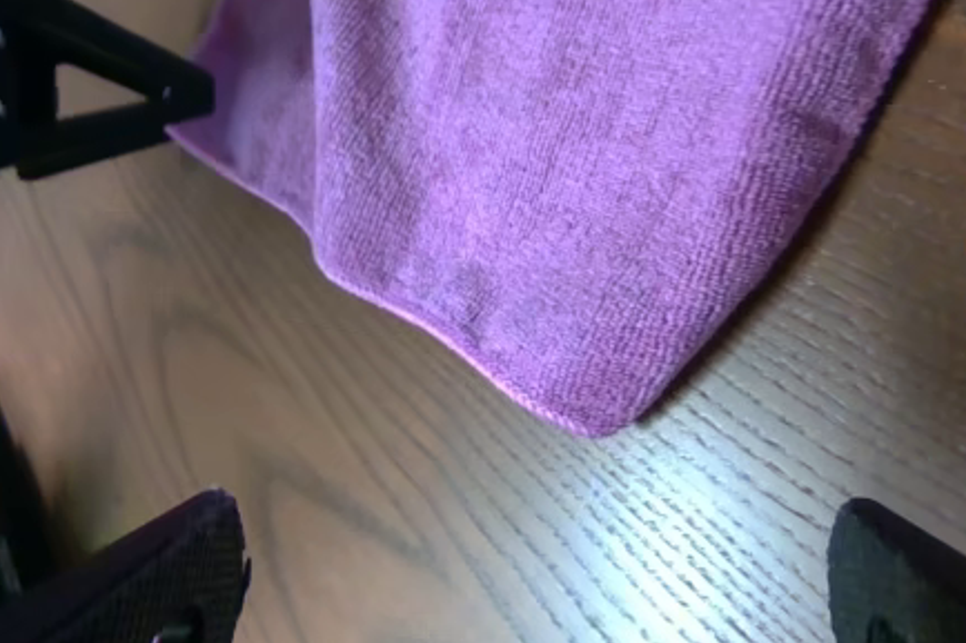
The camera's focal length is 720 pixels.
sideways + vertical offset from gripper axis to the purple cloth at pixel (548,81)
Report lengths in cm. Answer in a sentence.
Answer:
Relative to where the gripper currently aims, the purple cloth lies 0.4 centimetres right and 4.0 centimetres up.
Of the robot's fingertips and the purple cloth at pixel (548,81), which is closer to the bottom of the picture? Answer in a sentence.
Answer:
The robot's fingertips are nearer the bottom of the picture than the purple cloth at pixel (548,81).
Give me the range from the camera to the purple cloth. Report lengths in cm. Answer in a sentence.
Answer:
The estimated depth of the purple cloth from the camera is 19.9 centimetres.
